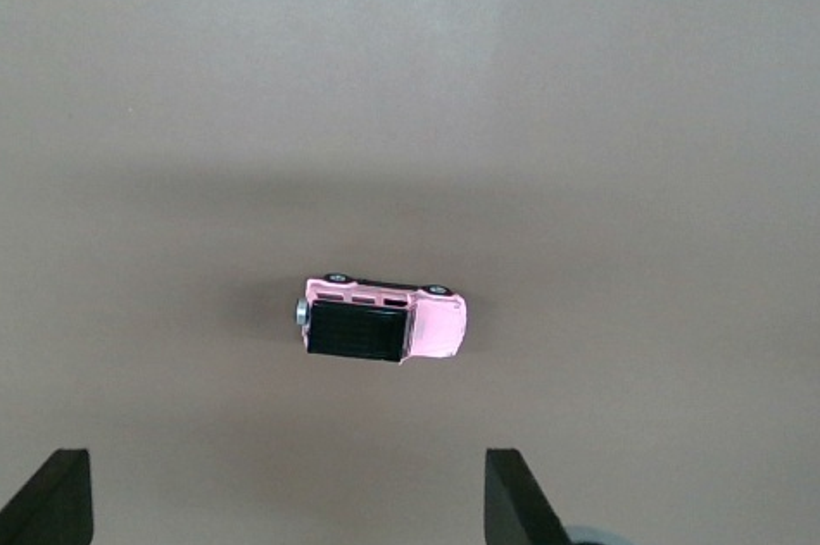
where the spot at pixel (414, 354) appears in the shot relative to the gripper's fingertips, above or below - above
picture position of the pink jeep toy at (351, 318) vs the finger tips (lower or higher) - higher
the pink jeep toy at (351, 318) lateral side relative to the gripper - right
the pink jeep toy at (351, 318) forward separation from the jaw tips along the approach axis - 12.6 in
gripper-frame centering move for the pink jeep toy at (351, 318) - right 0.9 in, down 1.8 in
